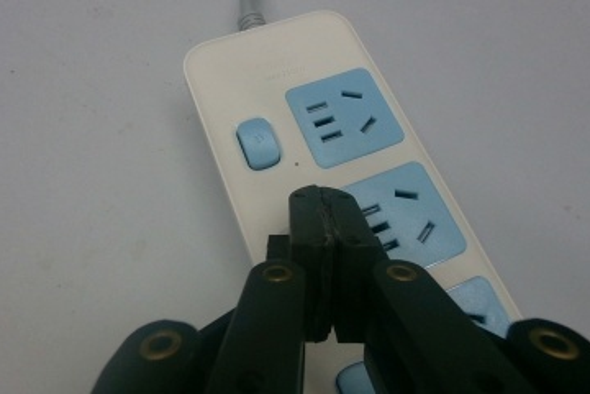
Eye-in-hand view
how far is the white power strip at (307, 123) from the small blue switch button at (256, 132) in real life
1.8 cm

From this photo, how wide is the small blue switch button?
1.2 cm

